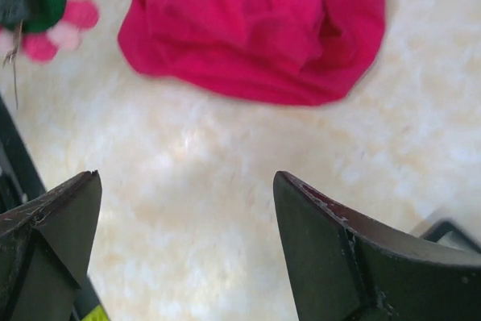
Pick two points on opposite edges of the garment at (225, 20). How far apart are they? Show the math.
Physical span ~ 25.2 cm
Opposite edges: (124, 20), (384, 20)
Apparent span = 384 - 124 = 260 px
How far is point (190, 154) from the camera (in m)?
0.336
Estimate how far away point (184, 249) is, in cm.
31.1
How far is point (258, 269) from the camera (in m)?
0.286
